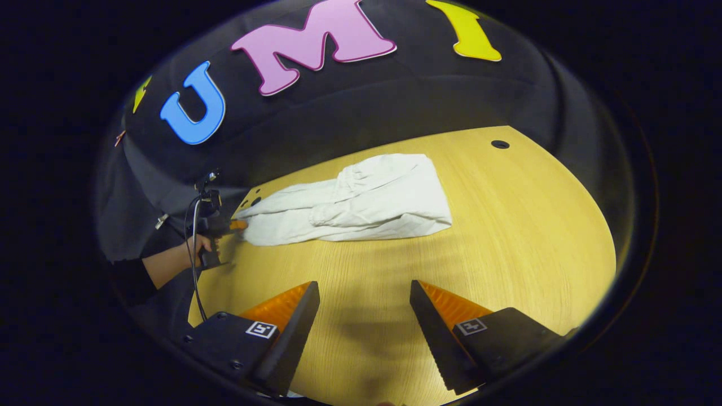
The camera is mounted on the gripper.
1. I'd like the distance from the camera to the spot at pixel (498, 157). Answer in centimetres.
35.0 centimetres
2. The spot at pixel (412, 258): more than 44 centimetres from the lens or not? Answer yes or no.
No
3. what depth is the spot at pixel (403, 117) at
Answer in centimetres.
43.9 centimetres
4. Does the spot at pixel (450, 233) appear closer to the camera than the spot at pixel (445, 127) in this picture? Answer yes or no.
Yes
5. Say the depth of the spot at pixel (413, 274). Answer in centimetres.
25.1 centimetres
